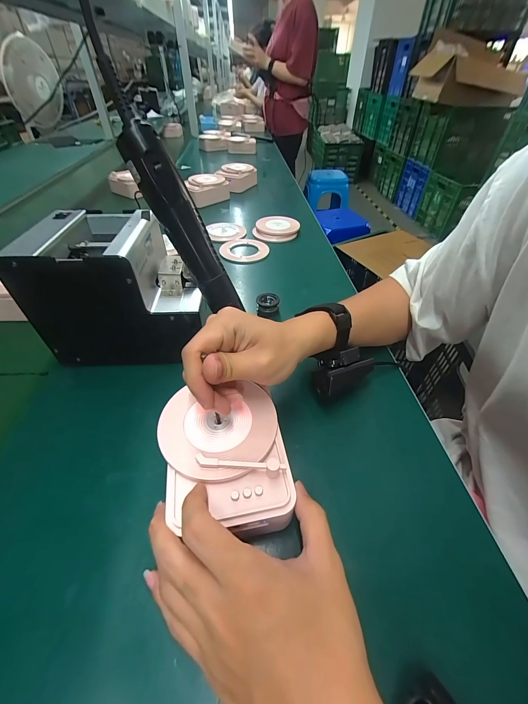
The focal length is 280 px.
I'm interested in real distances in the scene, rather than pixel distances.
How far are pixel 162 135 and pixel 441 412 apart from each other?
5.987 feet

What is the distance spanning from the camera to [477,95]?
179.7 cm

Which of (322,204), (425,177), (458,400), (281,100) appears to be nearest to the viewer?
(458,400)

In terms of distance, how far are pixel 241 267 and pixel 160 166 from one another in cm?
30.1

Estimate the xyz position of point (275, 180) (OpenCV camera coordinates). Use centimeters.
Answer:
(3.9, -56.6, 92.7)

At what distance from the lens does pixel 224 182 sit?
30.51 inches

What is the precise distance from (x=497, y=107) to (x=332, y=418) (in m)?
2.695

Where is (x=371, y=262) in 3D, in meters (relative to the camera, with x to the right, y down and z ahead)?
(0.452, -0.375, 1.179)

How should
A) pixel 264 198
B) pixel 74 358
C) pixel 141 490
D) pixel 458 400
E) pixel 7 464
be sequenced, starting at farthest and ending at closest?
pixel 458 400 > pixel 264 198 > pixel 74 358 > pixel 7 464 > pixel 141 490

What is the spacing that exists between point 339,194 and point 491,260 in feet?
6.142

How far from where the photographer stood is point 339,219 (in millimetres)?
1399

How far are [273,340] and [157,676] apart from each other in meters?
0.234

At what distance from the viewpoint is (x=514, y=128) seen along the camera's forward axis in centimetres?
155.0

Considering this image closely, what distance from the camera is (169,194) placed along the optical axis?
25.3cm

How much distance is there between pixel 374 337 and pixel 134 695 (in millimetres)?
366

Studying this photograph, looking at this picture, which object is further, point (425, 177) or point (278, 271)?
point (425, 177)

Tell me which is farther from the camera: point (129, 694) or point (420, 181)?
point (420, 181)

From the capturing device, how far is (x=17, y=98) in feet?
4.962

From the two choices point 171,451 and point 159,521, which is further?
point 171,451

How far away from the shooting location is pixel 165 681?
17.5 cm

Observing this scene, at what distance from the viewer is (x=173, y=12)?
43.53 inches

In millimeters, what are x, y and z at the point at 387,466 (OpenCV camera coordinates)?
(128, 119, 290)

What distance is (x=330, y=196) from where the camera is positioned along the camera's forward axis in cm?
182.5
